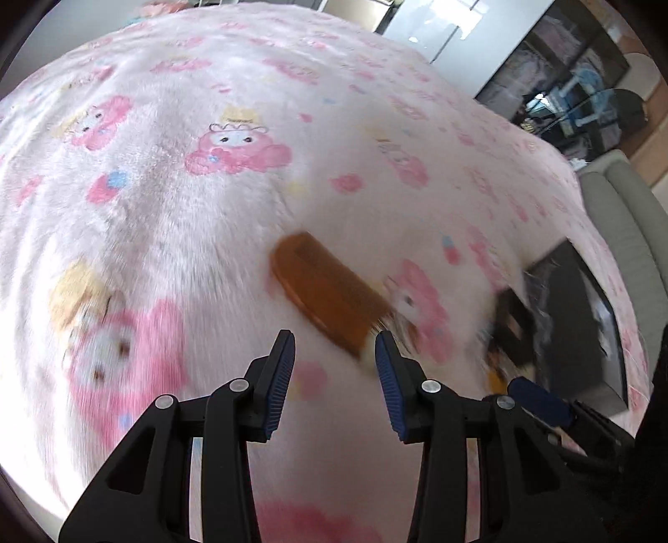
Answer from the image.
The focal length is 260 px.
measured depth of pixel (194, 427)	6.2 cm.
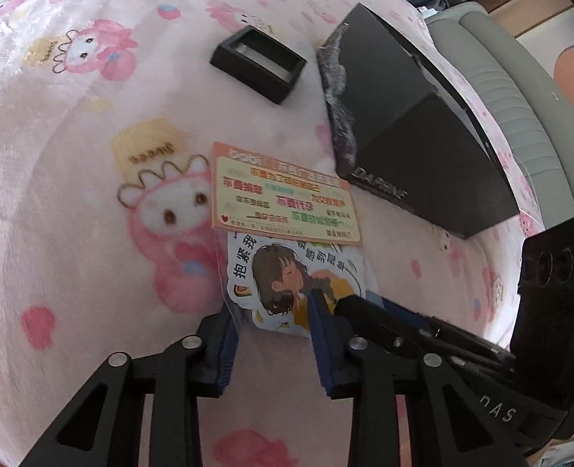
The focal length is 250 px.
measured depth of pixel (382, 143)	17.2 cm.
